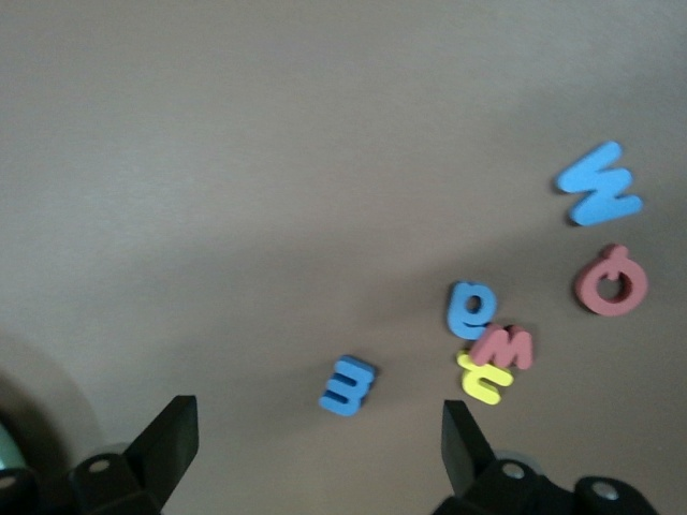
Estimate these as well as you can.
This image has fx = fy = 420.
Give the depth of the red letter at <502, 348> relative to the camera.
about 23.2 centimetres
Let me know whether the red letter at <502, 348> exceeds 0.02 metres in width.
yes
